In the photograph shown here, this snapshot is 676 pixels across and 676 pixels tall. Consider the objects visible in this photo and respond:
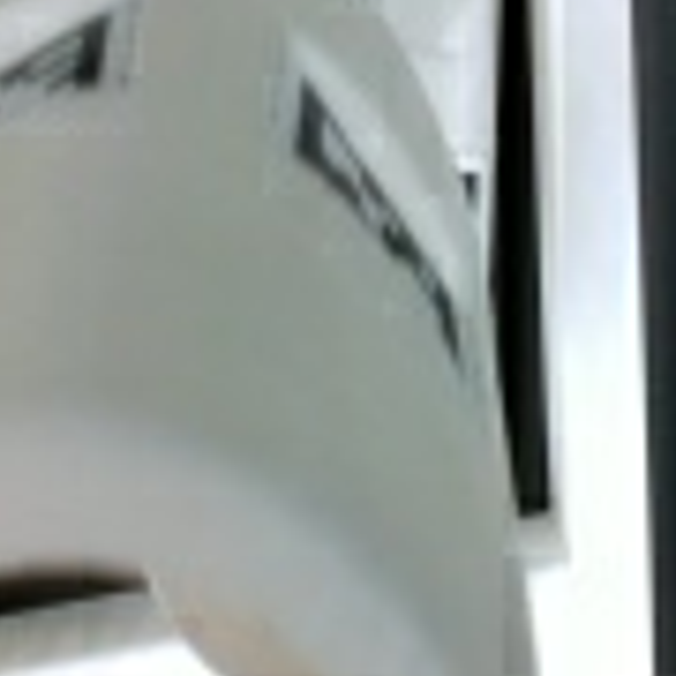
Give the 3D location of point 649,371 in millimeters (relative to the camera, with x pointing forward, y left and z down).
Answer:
(315, -84, 5)

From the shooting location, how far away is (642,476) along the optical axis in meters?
0.29

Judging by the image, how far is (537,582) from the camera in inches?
11.58

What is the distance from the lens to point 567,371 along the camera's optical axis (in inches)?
11.35

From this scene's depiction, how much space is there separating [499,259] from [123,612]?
10.8cm

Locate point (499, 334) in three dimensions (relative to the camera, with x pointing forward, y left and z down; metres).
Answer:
(0.312, -0.043, -0.001)

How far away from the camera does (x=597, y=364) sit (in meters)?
0.29

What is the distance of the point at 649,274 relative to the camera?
1.026 feet

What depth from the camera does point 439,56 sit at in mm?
289

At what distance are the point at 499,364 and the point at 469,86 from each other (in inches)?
1.86

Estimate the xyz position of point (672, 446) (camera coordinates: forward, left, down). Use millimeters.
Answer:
(317, -91, 17)

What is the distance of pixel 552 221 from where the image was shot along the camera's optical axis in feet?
0.94

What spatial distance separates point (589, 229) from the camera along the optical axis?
0.28 meters

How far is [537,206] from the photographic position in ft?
0.99

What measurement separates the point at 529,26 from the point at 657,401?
0.224ft
